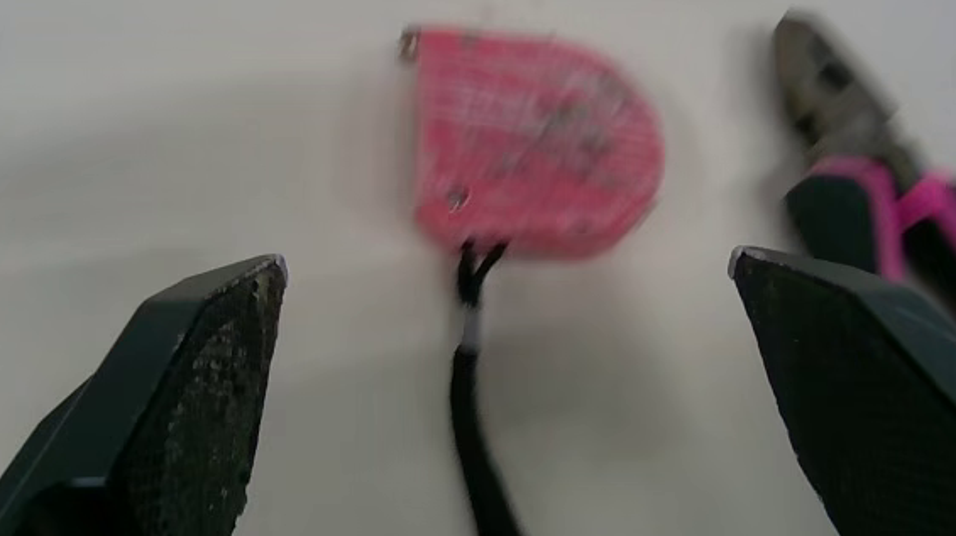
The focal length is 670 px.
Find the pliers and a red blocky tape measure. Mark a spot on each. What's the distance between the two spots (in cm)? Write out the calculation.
Pliers: at (867, 207), depth ≈ 14.3 cm
Red blocky tape measure: at (540, 146), depth ≈ 14.7 cm
Offset across the image ≈ 7.1 cm
Depth offset = 14.7 − 14.3 = 0.4 cm
Distance = √(offset across the image² + depth offset²) = √(7.1² + 0.4²) = 7.1 cm
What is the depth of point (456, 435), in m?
0.116
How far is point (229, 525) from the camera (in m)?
0.076
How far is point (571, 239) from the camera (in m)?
0.137
